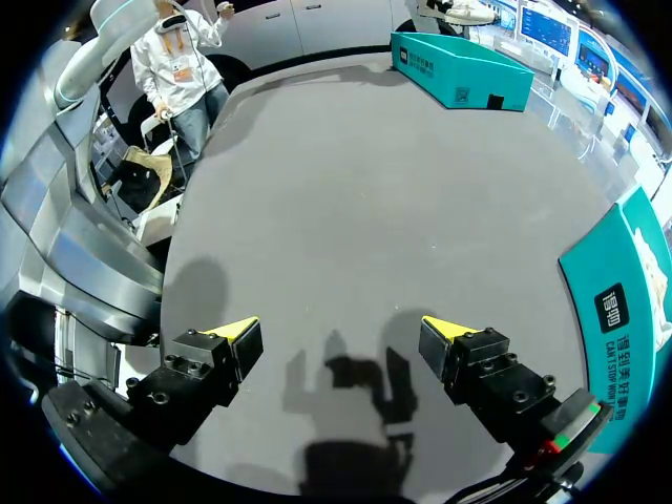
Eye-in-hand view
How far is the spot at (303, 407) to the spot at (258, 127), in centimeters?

55.7 cm

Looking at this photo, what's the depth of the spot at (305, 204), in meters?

0.318 m

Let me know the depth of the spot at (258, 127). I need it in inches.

18.4 in

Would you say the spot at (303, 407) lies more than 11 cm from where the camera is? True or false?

True

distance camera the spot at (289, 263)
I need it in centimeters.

27.4 cm

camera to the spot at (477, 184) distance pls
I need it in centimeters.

29.3 cm

